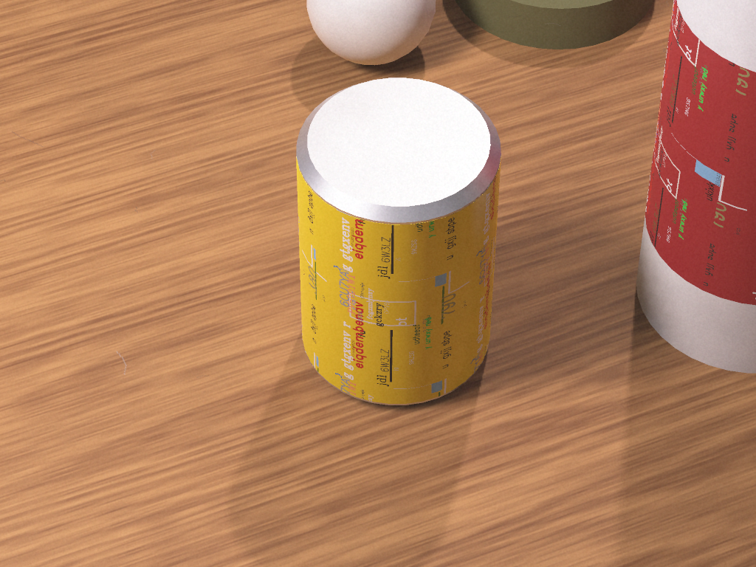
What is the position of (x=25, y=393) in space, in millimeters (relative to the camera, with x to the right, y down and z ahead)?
(-137, 43, 868)

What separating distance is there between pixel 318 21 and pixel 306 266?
172 mm

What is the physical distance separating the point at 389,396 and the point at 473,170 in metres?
0.107

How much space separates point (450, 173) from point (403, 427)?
11.5 centimetres

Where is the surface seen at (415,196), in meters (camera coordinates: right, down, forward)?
(0.013, -0.030, 0.787)

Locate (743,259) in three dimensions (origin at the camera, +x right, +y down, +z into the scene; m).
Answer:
(0.136, -0.009, 0.830)

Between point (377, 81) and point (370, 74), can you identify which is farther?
point (370, 74)

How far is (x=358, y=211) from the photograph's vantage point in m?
0.786

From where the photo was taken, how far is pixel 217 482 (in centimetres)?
84.0

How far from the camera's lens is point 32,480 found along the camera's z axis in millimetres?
840

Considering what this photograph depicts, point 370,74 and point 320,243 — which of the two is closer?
point 320,243

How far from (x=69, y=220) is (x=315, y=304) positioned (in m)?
0.142

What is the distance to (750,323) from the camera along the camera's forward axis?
2.805ft

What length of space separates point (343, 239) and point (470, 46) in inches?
9.02

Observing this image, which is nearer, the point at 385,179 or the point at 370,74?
the point at 385,179

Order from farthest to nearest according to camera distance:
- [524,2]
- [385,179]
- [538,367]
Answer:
1. [524,2]
2. [538,367]
3. [385,179]

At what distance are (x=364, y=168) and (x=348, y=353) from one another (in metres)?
0.083

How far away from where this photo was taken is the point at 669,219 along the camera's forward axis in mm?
845

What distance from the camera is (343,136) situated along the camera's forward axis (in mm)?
807

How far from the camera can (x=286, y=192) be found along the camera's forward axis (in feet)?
3.088

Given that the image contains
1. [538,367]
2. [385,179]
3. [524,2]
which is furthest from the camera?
[524,2]

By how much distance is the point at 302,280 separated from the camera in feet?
2.782

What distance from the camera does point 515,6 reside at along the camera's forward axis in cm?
98.8
